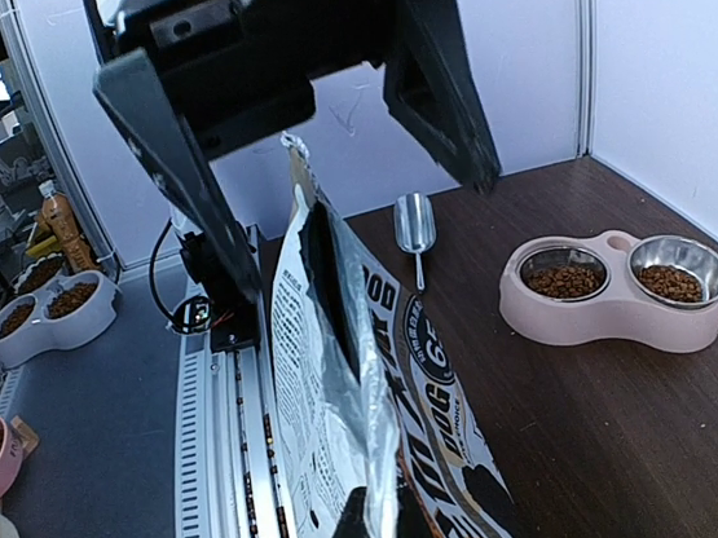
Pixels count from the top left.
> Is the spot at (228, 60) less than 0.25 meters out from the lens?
Yep.
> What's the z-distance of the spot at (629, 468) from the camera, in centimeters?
Close to 33.1 centimeters.
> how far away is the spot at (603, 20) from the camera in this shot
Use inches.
It's roughly 26.5 inches from the lens.
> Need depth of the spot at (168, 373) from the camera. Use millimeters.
The spot at (168, 373) sits about 545 millimeters away.
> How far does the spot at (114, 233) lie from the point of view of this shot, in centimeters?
I'd say 74.1 centimeters.
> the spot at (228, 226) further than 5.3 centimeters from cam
Yep.
